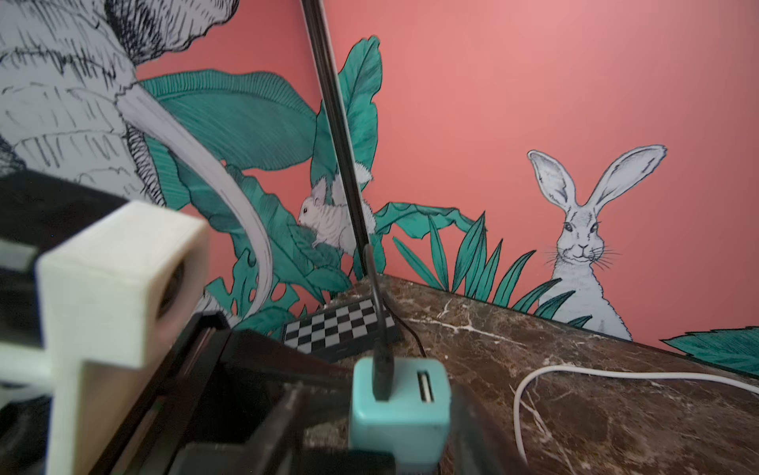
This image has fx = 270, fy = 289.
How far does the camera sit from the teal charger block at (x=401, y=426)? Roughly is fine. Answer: 9cm
